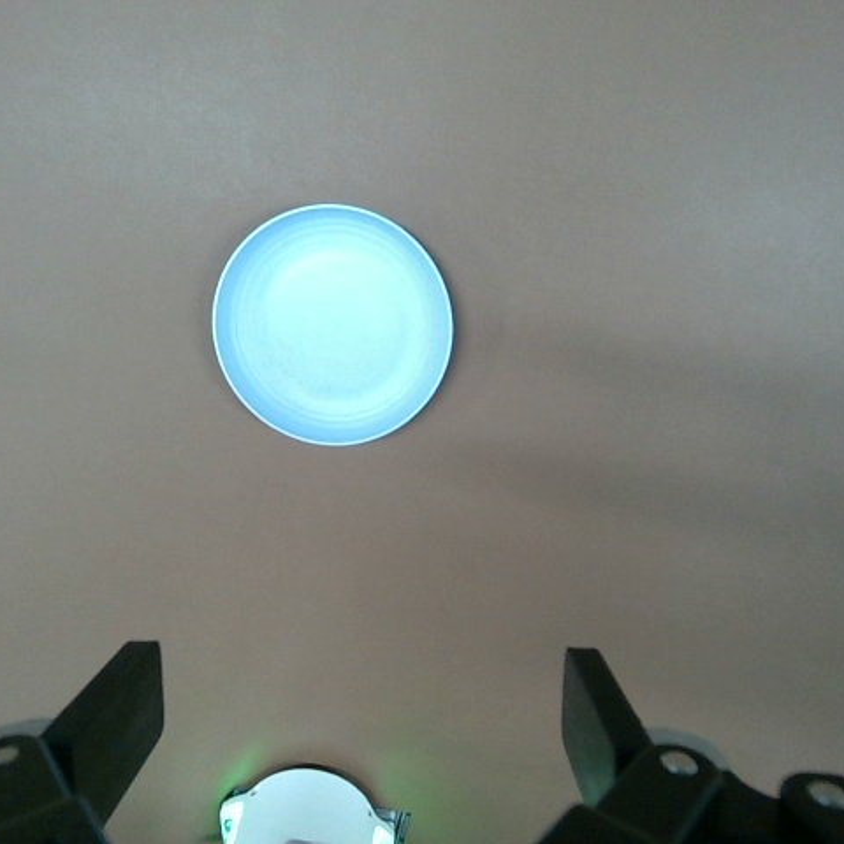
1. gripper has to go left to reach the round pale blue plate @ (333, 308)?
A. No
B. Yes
B
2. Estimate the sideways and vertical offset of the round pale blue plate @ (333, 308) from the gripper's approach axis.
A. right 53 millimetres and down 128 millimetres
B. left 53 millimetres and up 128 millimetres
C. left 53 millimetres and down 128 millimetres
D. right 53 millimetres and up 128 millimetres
B
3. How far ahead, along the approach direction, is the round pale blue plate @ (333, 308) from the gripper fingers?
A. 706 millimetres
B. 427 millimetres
B
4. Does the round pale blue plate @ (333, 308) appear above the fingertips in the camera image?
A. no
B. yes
B
